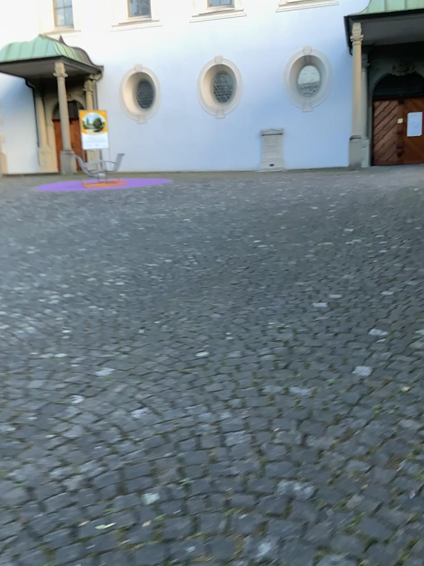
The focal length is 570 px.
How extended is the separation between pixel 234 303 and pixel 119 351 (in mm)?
1167

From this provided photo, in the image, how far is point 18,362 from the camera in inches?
128

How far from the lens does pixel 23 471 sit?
2.16m

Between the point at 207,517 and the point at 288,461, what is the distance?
44 centimetres

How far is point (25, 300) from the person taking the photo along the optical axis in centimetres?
463

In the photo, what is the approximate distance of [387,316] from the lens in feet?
12.1

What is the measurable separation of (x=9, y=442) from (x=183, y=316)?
1820 mm

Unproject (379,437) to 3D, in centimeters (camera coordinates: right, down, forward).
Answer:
(66, 61, 230)

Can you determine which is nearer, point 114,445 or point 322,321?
point 114,445

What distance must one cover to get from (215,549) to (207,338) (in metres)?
1.91

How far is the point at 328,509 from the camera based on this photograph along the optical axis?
1.87 metres

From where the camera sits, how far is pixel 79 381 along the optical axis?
2.98 metres

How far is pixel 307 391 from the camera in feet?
9.00

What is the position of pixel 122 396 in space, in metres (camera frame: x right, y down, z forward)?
(-0.44, 0.55, 2.77)

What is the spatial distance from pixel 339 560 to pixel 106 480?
866mm

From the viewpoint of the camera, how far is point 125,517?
1859mm

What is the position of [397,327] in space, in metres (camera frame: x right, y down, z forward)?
(1.12, 0.27, 3.49)

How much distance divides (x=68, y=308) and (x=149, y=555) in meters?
2.88

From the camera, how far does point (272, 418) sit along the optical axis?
2.49 metres
